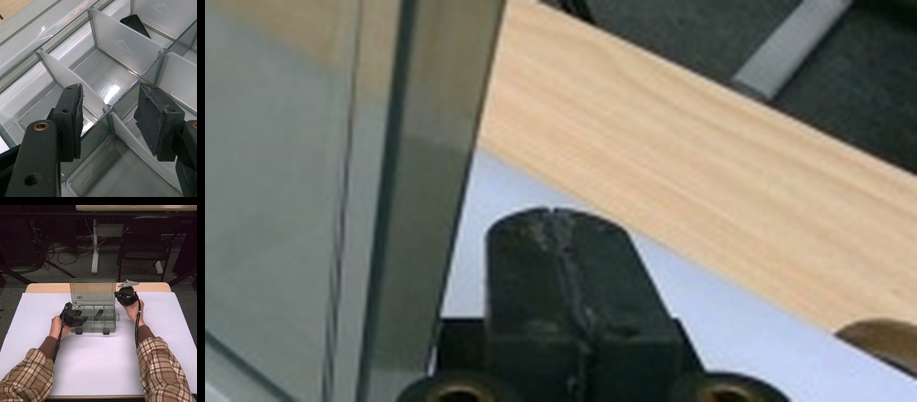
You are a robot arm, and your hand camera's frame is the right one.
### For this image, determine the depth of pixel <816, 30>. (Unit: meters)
1.43

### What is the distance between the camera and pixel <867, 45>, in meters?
1.47

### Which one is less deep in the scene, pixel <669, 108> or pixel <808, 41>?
pixel <669, 108>

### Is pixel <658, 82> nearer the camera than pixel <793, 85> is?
yes

